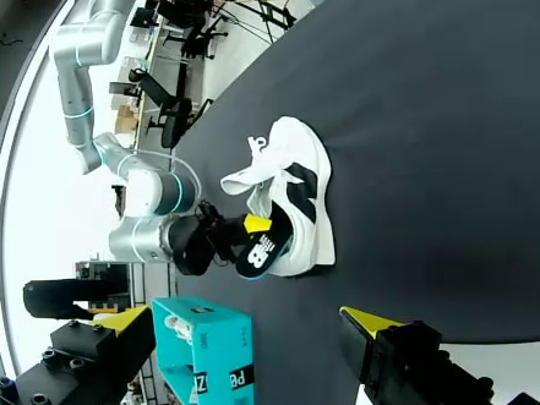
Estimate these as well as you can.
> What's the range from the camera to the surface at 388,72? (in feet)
1.1
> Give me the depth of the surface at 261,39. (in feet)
6.8
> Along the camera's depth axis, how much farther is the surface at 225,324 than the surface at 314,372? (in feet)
0.4
